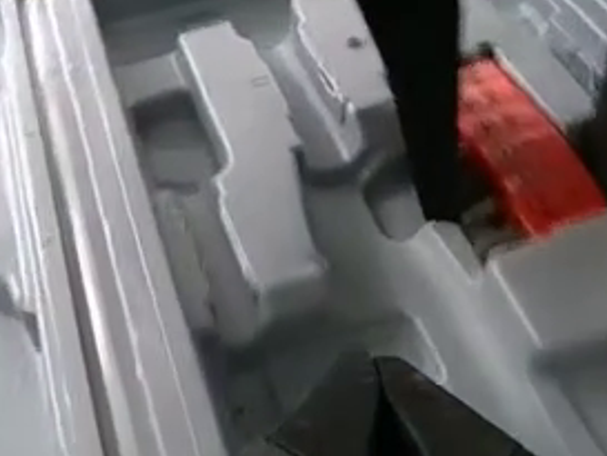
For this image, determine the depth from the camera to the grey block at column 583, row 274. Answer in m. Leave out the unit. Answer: 0.135
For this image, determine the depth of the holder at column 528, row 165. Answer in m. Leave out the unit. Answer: 0.152
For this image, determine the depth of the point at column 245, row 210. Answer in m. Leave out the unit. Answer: 0.146
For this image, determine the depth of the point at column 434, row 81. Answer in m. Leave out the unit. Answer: 0.130
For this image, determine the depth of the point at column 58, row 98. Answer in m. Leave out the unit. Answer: 0.160
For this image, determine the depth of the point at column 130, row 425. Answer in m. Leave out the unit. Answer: 0.113
